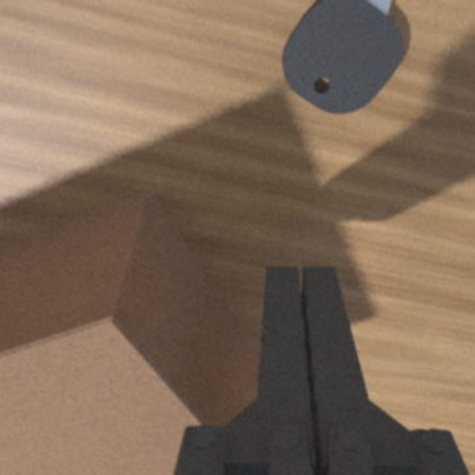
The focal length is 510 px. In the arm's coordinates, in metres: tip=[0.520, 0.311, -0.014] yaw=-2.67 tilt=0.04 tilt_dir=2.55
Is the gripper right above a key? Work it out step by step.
Key: at (342, 53)
Going straight down, the gripper lands at: (293, 235)
Error right in the image ≈ 0.009 m
Error up in the image ≈ 0.056 m
Image right, in the arm's axes = (cos(yaw), sin(yaw)) = (cos(-2.67), sin(-2.67)) = (-0.891, -0.454)
Image up, in the arm's axes = (-sin(yaw), cos(yaw)) = (0.454, -0.891)
Move = error right · image right + error up · image up = 0.009 · (-0.891, -0.454) + 0.056 · (0.454, -0.891) = (0.017, -0.054) m
New position = tip + move = (0.520, 0.311) + (0.017, -0.054) = (0.537, 0.257) m
Length of the move = √(0.017² + (-0.054)²) = 0.057 m
Lined up (within 0.02 m)? 0.057 ≥ 0.02, so no
